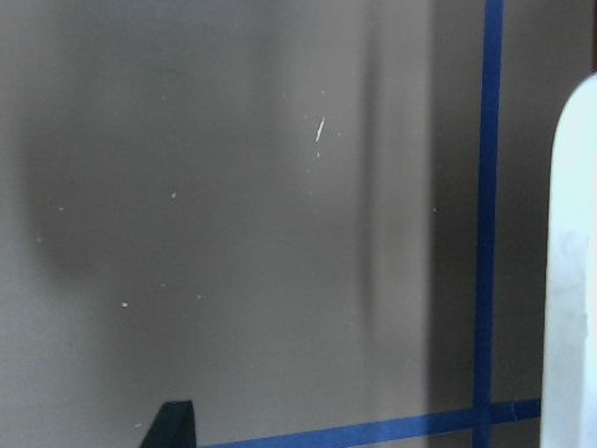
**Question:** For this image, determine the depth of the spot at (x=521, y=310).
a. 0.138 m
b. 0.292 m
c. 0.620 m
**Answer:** b

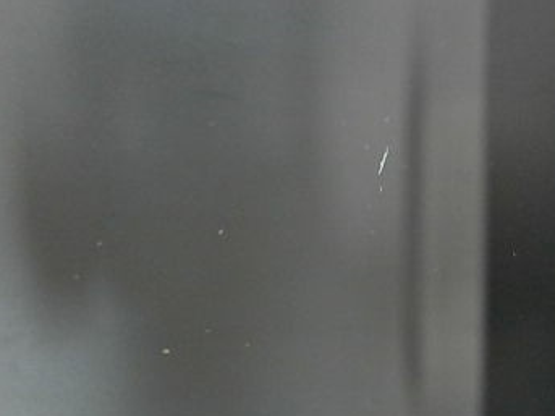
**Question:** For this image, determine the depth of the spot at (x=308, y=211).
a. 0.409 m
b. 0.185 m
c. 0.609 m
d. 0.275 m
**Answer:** d

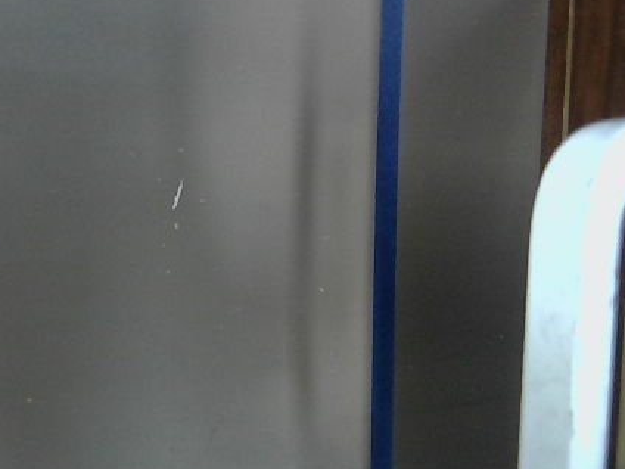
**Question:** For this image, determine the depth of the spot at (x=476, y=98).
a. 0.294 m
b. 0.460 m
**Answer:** a

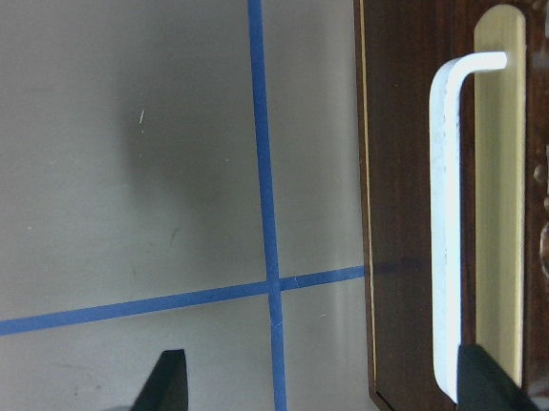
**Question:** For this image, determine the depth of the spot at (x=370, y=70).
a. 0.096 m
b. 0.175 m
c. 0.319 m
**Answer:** c

